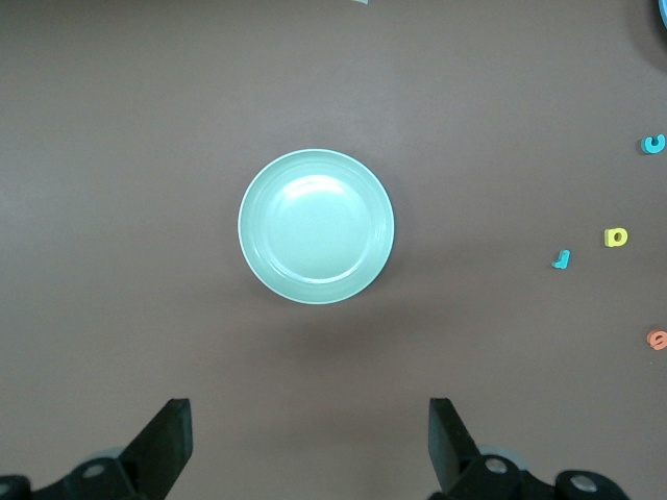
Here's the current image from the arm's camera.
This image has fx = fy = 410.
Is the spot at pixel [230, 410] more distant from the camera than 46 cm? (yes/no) yes
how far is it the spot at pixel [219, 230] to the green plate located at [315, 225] approx. 12.9 cm
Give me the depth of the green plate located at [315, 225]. approx. 52.6 cm
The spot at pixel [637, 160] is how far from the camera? approx. 51.4 cm
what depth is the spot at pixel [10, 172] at approx. 53.1 cm
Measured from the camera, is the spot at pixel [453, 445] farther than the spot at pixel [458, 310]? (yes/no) no
